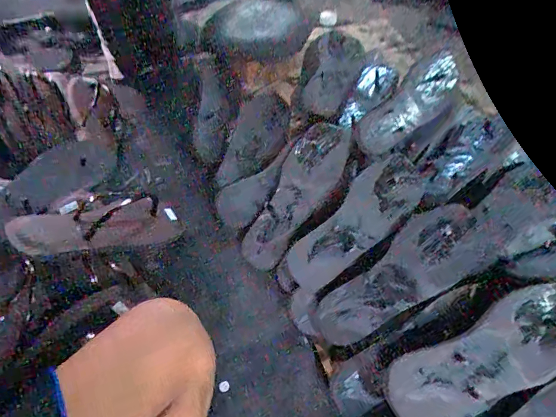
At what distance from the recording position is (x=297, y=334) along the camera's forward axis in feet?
1.666

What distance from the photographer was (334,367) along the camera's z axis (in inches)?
19.18

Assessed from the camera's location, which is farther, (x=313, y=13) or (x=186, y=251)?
(x=313, y=13)

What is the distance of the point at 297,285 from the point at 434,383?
0.193 meters

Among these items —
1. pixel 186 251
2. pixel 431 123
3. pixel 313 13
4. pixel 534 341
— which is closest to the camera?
pixel 534 341

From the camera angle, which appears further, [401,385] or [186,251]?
[186,251]

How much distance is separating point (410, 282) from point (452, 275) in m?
0.053

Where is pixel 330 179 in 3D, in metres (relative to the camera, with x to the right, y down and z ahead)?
(0.079, -0.044, 0.598)

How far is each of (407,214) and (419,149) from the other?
120 mm

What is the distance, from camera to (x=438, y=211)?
54.5cm

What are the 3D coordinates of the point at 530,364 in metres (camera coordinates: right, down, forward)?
(0.271, 0.168, 0.429)

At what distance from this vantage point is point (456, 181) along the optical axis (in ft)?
1.937

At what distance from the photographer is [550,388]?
420mm

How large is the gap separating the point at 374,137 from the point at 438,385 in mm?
363

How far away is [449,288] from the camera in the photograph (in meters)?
0.495

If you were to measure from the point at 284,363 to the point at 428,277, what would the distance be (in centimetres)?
20.9

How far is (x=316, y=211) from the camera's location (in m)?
0.574

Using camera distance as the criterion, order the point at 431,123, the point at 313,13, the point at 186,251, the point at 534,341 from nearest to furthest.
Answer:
the point at 534,341
the point at 186,251
the point at 431,123
the point at 313,13

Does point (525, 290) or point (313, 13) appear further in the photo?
point (313, 13)

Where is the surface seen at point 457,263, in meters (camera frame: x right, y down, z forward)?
(0.228, 0.070, 0.506)

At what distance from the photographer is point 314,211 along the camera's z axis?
0.575m

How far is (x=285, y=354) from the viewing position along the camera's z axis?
49.8 cm

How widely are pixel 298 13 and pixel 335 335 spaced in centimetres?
78.3
